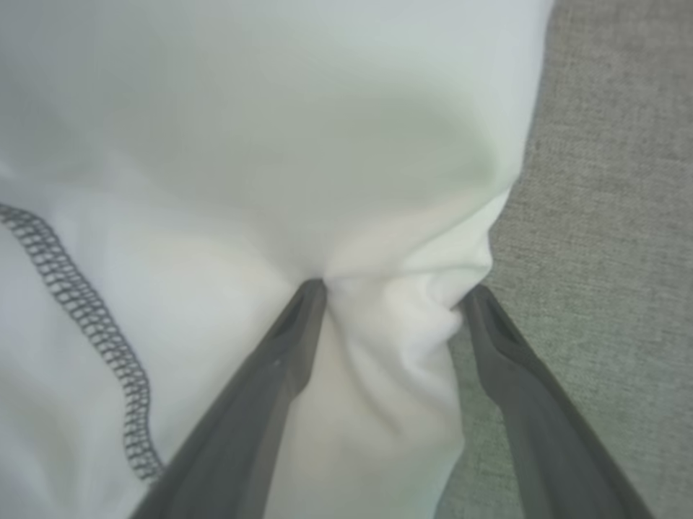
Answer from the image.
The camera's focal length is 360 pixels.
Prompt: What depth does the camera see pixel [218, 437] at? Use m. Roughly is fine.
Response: 0.06

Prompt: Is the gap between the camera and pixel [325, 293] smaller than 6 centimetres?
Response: no

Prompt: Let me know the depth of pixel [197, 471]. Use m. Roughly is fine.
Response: 0.06

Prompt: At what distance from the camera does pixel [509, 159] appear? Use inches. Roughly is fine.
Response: 4

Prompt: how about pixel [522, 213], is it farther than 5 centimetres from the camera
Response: yes

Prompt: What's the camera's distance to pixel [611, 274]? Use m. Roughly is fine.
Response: 0.09

